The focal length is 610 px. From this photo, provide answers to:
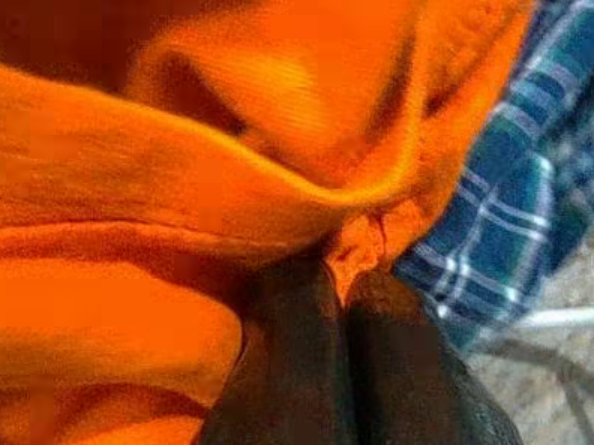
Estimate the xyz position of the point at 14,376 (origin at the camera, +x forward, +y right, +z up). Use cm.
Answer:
(6.7, -3.2, -1.7)

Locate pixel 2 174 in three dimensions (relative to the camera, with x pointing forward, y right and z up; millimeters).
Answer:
(62, -30, 5)

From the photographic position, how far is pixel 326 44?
0.244 feet

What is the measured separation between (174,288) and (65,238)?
1.5 centimetres

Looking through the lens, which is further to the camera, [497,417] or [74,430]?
[74,430]

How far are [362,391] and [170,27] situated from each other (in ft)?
0.160

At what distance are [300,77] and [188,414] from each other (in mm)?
54

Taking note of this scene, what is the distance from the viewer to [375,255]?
92 millimetres

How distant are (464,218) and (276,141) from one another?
0.044m

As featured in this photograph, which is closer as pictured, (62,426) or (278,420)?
(278,420)

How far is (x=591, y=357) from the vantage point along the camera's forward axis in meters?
0.806

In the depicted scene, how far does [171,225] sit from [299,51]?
0.026m

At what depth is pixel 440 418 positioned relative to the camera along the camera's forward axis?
0.061 meters

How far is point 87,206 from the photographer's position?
0.068 m

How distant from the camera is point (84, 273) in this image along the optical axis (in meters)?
0.072

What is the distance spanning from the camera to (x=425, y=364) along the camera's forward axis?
67mm

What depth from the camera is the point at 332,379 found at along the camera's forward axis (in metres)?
0.065

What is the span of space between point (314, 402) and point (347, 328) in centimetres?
1.3

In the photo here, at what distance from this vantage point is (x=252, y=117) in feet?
0.252

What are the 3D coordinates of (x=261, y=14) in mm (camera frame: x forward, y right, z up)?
(74, -4, 25)
